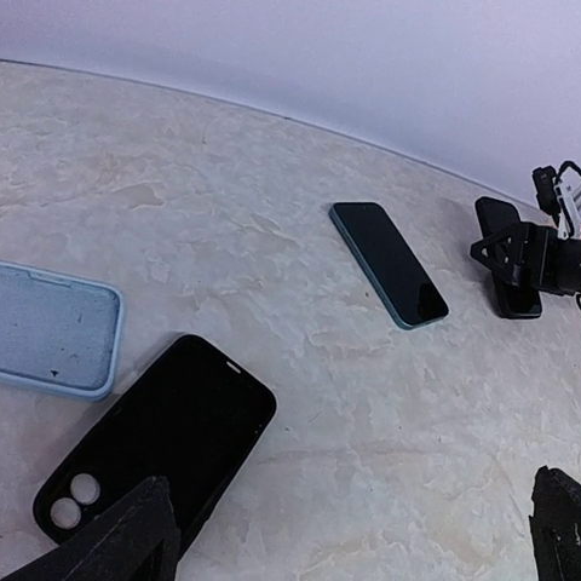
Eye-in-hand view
does the tool need to go right to center on the light blue case near (38, 329)
Yes or no?
=> No.
I need to center on the dark phone near (191, 418). Shift left or right?
=> Left.
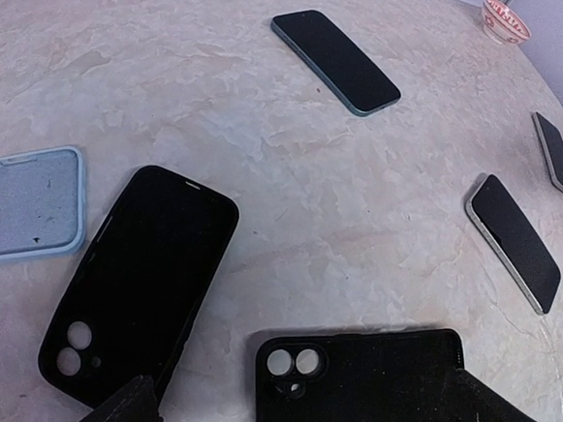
does the tool need to go right to center on the black phone case near (130, 330)
Yes or no?
=> No.
I need to center on the light blue case near (35, 190). Shift left or right?
=> Left.
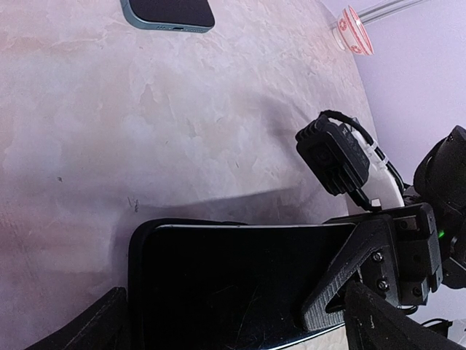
does the tool need to go right to center on the phone near (191, 16)
Yes or no?
=> No.
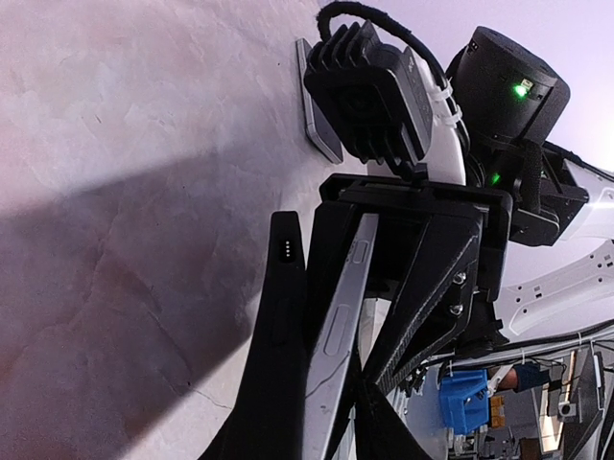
does the tool need to go right to center on the phone
Yes or no?
=> Yes.
